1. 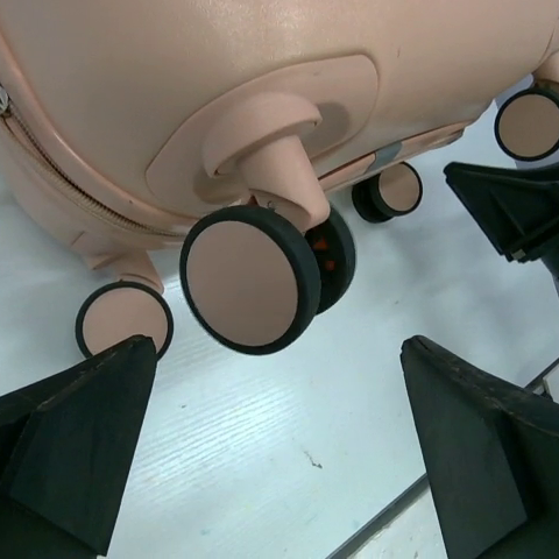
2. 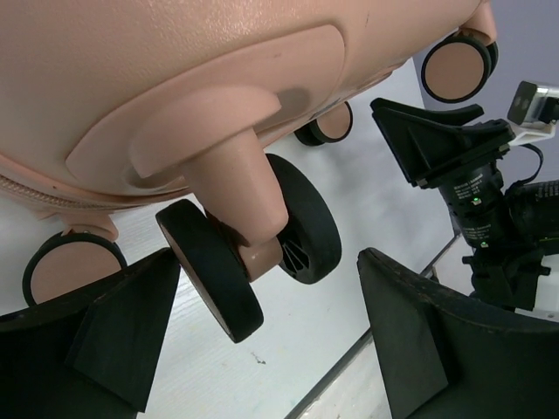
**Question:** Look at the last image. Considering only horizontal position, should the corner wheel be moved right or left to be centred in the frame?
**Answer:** Right.

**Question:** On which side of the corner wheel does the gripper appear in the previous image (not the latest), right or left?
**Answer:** Left.

